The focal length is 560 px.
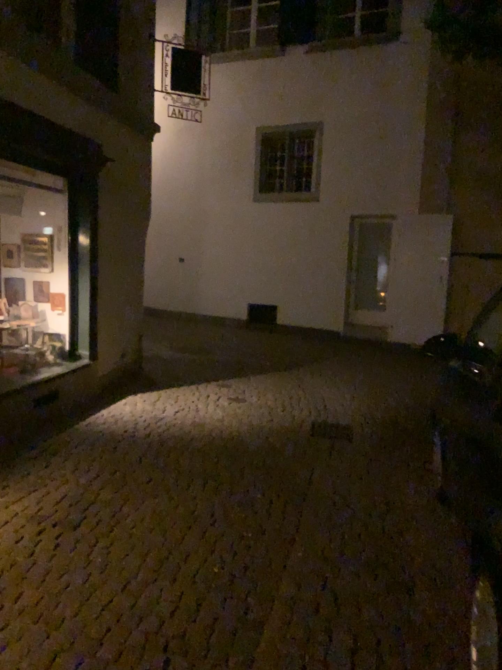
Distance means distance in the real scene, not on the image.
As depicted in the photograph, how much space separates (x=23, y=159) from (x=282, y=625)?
11.7 ft

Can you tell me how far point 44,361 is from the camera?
4918 millimetres

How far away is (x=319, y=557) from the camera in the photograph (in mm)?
2875

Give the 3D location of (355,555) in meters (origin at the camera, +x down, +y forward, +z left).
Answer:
(1.18, 2.90, -0.55)

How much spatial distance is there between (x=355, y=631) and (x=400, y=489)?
1.57m

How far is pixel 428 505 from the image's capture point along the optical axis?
3.50 metres

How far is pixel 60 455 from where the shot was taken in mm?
3955

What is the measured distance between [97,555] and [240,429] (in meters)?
2.29

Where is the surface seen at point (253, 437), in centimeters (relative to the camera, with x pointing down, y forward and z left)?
(93, 474, -3)

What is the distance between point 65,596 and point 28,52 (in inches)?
148

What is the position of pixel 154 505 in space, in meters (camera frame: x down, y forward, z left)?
(1.05, 3.32, 0.57)

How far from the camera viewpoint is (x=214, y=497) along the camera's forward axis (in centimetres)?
351

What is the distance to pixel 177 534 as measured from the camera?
3.01m

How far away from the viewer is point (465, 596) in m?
2.50

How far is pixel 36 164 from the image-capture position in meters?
4.30

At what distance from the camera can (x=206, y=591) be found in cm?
252

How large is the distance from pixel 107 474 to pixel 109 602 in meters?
1.38
